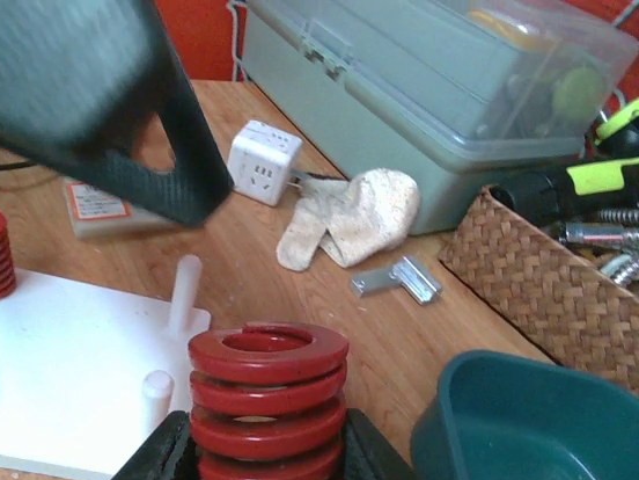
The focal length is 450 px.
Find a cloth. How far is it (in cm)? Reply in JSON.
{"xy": [354, 219], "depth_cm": 40.9}
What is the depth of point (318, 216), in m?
0.418
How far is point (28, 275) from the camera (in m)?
0.293
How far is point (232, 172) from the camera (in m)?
0.433
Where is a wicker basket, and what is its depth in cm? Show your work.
Position in the image: (581, 318)
Endpoints: (528, 337), (583, 260)
Span in the image = √((583 − 528)² + (337 − 260)²) = 95 px
Actual span ≈ 8.0 cm
Distance from the camera = focal length × actual span ÷ span in the image = 450 × 8.0 ÷ 95 = 37.9 cm
